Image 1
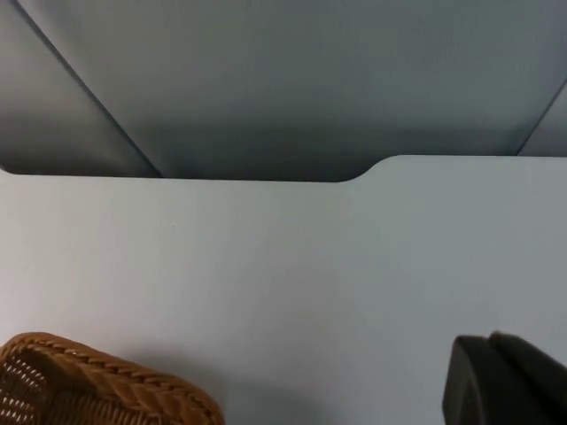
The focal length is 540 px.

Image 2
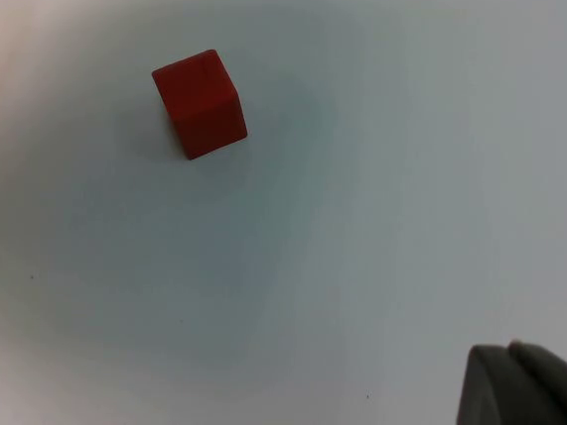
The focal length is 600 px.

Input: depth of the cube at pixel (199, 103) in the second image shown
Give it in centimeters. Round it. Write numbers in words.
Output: Forty-one centimetres.
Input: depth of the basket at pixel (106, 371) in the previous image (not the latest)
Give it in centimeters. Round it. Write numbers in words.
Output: Forty-two centimetres.
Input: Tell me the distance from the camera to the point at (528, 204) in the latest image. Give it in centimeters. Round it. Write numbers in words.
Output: Forty-two centimetres.
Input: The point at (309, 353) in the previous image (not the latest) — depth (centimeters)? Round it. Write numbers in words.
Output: Forty-five centimetres.
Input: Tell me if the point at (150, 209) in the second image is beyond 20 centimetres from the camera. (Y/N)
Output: Y.
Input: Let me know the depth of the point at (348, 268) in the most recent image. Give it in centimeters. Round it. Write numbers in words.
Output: Forty centimetres.
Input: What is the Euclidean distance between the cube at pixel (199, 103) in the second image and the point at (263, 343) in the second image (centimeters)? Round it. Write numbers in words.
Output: Seventeen centimetres.
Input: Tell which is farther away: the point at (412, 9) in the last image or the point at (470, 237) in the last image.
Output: The point at (412, 9) in the last image.
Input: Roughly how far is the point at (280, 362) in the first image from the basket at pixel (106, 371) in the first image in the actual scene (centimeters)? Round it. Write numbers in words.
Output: Fourteen centimetres.
